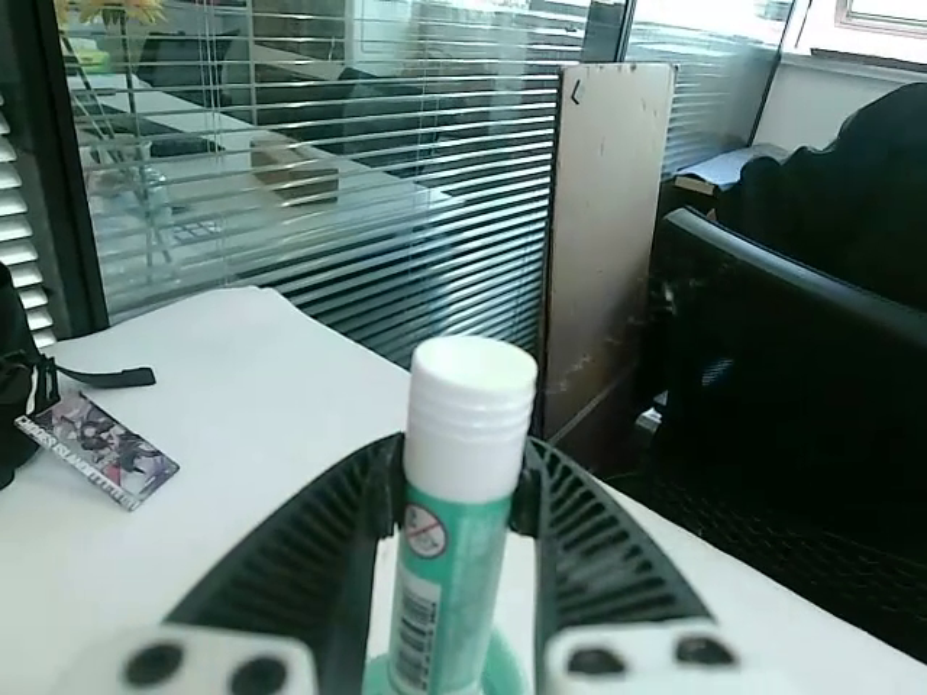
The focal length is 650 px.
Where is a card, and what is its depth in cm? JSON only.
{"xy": [118, 459], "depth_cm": 44.9}
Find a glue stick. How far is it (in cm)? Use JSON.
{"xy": [471, 397], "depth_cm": 11.6}
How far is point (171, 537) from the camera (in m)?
0.425
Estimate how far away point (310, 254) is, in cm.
81.1
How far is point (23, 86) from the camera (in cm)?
49.4
